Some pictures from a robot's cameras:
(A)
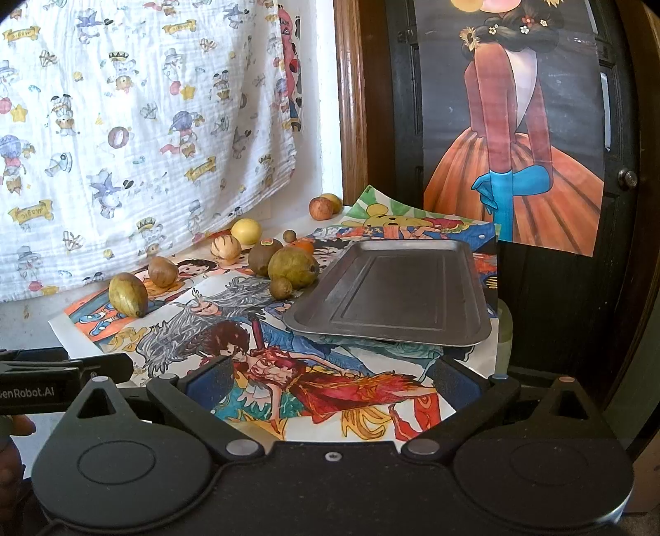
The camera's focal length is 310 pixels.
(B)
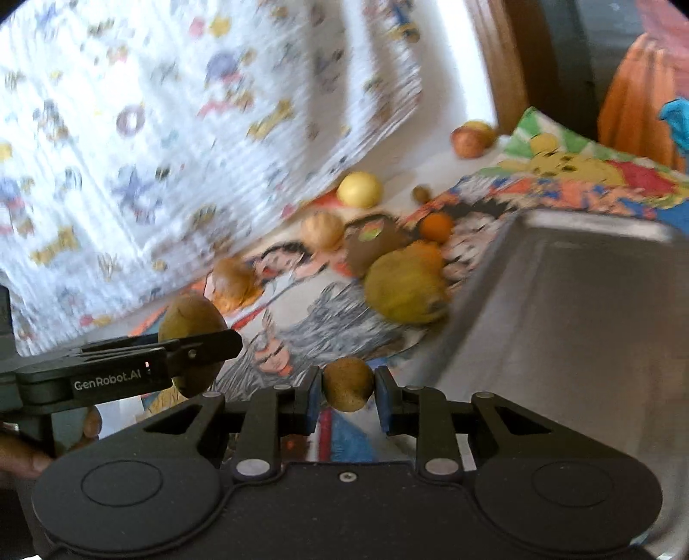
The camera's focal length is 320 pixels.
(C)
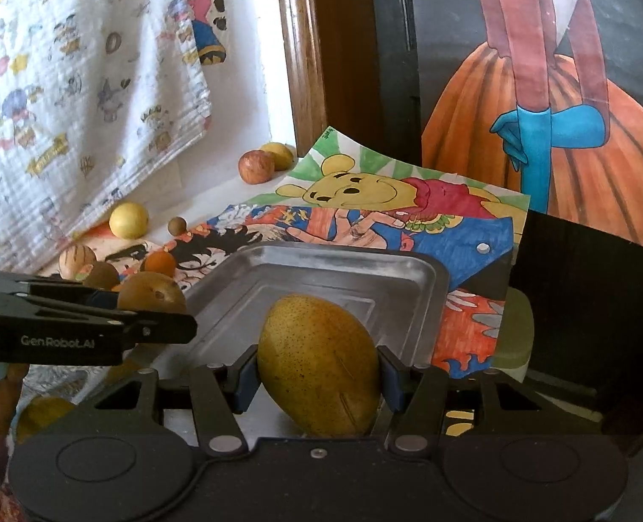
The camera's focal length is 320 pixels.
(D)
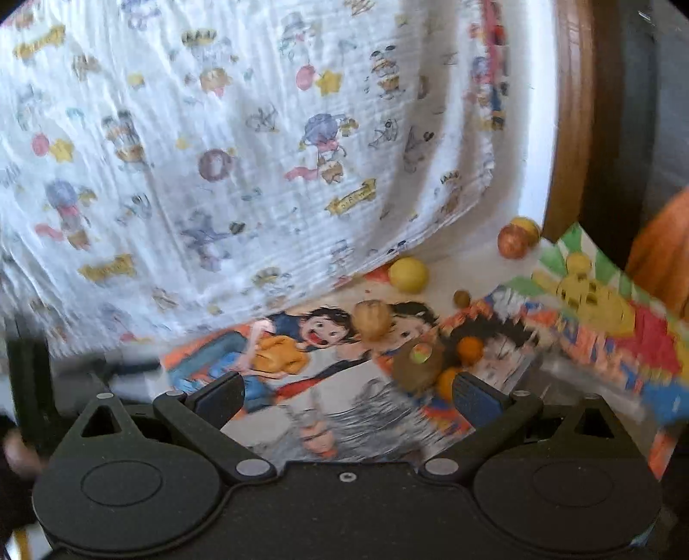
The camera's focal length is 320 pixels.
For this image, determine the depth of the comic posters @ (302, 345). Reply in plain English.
Approximately 41.7 cm.
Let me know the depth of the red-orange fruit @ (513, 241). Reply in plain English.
Close to 53.2 cm.
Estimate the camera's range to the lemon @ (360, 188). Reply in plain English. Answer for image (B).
42.5 cm, roughly.
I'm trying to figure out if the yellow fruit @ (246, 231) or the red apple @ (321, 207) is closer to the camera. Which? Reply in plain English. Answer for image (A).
The closer one is the yellow fruit.
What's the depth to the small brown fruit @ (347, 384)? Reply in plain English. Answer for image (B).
Depth: 11.7 cm.
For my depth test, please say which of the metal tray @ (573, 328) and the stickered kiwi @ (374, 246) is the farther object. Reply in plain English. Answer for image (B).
The stickered kiwi sits farther back.
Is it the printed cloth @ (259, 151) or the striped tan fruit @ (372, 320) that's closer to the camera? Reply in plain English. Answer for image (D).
It's the printed cloth.
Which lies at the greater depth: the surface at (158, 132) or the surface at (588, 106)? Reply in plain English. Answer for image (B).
My answer is the surface at (588, 106).
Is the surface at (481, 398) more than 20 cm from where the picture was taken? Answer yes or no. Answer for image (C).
No
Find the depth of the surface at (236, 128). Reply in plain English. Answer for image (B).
That's 32.6 cm.
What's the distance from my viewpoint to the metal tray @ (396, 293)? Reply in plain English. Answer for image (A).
Maybe 37.3 cm.
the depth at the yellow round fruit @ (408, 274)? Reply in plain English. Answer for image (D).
Approximately 47.2 cm.
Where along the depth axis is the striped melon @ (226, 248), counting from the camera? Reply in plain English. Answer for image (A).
47.3 cm.
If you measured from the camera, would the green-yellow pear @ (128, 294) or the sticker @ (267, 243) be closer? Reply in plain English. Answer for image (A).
The green-yellow pear, it seems.
